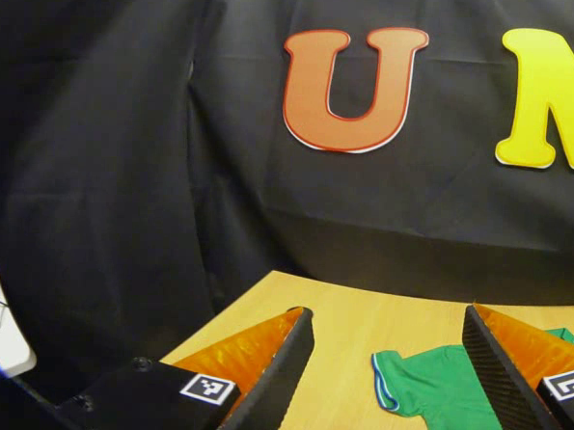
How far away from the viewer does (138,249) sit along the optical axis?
706 mm

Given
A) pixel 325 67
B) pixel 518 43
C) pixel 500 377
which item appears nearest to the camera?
pixel 500 377

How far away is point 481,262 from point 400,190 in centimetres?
22.7

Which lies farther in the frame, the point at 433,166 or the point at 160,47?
the point at 160,47

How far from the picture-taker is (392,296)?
24.26 inches

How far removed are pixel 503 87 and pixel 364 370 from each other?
1.996 ft

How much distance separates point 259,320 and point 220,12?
86.3 centimetres

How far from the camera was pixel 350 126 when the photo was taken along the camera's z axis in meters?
0.579

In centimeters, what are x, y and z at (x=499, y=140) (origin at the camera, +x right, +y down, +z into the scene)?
(36.2, -14.6, 42.6)

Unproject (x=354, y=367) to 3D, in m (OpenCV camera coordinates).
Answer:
(0.086, 0.284, 0.439)

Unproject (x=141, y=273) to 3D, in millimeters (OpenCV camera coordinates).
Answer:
(-385, 171, 715)

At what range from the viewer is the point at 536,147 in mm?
386

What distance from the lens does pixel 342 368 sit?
1.440ft

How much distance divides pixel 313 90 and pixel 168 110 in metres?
0.384

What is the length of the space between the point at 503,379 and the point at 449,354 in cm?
43.4

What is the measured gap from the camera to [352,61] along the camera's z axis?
55.6cm

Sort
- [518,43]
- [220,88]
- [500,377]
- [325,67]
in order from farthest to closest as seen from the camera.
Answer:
[220,88], [325,67], [518,43], [500,377]

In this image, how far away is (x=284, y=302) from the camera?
63.0 cm

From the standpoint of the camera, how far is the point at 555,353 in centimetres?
7.1

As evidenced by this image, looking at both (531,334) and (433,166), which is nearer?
(531,334)

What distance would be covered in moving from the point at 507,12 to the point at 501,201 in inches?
17.22

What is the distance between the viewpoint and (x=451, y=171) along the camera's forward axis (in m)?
0.484

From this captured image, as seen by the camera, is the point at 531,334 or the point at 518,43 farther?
the point at 518,43
